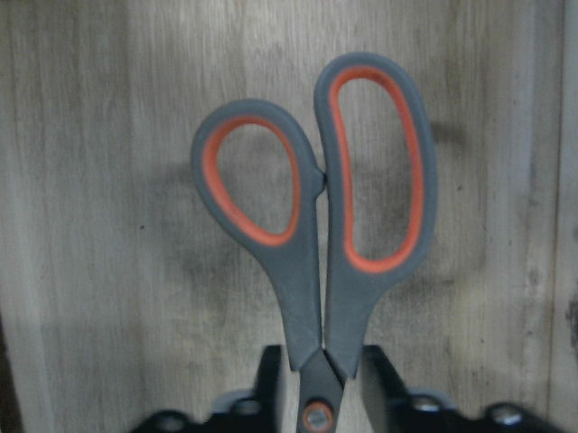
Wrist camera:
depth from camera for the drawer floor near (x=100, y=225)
0.191m
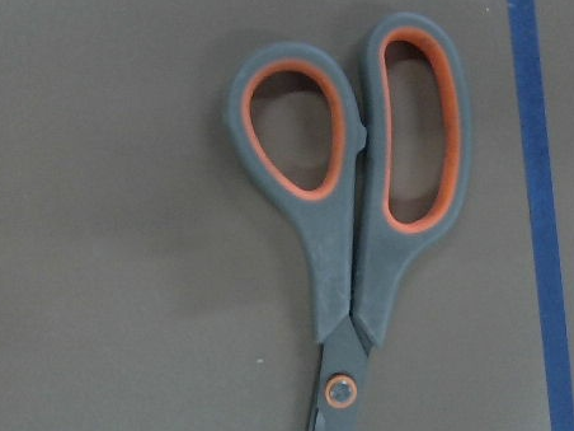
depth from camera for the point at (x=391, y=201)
0.195m
